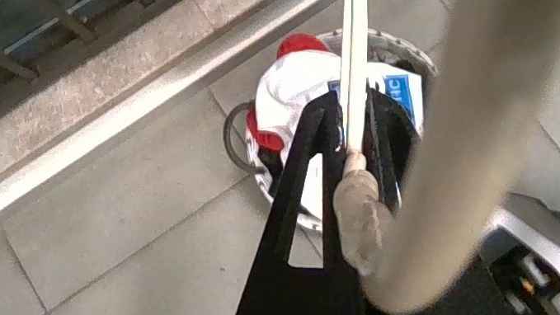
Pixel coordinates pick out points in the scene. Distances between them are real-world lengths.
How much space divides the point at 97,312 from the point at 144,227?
8.68 inches

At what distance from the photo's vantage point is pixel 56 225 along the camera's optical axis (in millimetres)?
1289

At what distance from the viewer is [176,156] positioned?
4.237ft

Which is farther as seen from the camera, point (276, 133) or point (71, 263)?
point (71, 263)

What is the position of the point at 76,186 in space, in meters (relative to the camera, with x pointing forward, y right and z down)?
(1.295, -0.480, 0.067)

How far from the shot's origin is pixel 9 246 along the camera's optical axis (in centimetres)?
129.1

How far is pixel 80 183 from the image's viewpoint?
1.29 metres

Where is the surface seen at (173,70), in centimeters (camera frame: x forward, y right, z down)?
(120.2, -23.6, -19.5)

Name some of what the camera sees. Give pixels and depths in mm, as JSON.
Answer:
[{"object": "garment", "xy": [303, 82], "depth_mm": 894}, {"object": "laundry basket", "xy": [405, 55], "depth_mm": 973}]

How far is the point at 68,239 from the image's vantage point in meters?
1.29

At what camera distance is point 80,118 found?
1.09 meters

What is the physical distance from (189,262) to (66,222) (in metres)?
0.31

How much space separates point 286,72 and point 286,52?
0.05 meters

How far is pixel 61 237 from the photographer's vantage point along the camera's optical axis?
1.29 m

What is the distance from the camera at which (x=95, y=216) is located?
128.7 centimetres

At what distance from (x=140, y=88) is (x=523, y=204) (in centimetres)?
78.1

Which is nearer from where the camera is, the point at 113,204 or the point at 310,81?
the point at 310,81
